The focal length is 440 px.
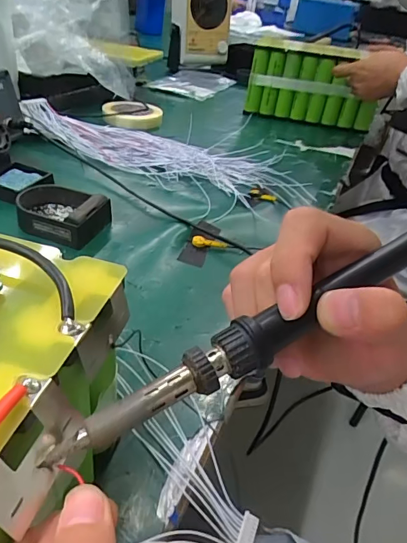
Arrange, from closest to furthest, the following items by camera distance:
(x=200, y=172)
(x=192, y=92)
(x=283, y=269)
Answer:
(x=283, y=269) < (x=200, y=172) < (x=192, y=92)

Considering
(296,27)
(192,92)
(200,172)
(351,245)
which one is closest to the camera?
(351,245)

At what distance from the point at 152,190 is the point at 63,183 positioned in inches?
5.72

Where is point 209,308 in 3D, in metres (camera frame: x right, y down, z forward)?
(0.005, 0.036, 0.428)

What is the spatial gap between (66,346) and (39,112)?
0.657m

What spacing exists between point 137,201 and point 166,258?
0.134 m

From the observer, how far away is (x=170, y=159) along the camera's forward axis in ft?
2.182

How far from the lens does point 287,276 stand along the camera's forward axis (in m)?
0.177

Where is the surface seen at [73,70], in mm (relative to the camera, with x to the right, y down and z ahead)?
(-247, -380, 812)

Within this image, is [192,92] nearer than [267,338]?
No

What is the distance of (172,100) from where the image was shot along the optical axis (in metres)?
1.060

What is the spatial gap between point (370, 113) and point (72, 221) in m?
0.737

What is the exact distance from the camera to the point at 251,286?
203 mm

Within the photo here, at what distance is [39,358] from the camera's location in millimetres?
174

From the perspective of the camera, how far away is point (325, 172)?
73.0 cm

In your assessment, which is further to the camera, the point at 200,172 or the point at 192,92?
the point at 192,92

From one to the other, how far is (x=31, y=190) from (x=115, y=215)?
0.348 feet

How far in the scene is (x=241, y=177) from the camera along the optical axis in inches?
25.96

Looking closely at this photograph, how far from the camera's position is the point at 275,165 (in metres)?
0.731

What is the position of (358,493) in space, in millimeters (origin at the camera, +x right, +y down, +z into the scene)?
(360, 518, 1039)

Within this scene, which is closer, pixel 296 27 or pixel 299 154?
pixel 299 154

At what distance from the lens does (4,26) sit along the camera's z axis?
28.69 inches

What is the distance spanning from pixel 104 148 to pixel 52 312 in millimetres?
540
